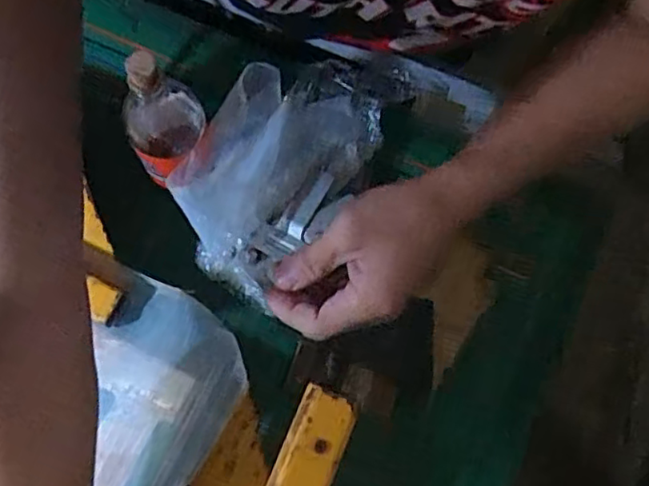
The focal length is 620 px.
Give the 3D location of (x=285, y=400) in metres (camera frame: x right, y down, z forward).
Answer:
(-0.035, 0.138, 0.547)

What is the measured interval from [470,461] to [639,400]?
1.021 meters

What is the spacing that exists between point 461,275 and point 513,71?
8.67 inches

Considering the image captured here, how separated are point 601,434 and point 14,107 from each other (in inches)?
59.19

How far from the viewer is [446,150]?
63.8 cm

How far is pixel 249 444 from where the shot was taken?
0.492m

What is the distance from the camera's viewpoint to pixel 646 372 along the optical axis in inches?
54.80

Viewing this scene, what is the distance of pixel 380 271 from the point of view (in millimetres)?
357

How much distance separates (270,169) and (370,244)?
8.71 inches

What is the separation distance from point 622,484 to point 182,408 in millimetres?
1208

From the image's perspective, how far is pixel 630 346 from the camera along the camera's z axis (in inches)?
57.91

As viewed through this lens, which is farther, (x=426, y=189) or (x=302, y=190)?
(x=302, y=190)

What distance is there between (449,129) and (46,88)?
1.474ft

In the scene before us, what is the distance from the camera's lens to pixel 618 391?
4.776ft

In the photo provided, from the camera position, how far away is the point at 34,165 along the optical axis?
0.273 meters

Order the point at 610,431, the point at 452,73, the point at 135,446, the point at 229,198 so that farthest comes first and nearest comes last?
1. the point at 610,431
2. the point at 452,73
3. the point at 229,198
4. the point at 135,446

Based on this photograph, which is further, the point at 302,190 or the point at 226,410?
the point at 302,190

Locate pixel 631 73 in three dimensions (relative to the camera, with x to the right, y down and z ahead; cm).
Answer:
(20.1, -11.1, 42.2)

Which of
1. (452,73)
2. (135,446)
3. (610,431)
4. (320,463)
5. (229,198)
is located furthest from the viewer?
(610,431)

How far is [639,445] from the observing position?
134.8 centimetres

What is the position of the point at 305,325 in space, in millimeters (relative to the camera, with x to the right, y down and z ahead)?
(-12, 50, 377)

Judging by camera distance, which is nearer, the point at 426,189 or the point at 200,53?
the point at 426,189

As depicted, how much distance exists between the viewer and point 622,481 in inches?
53.35
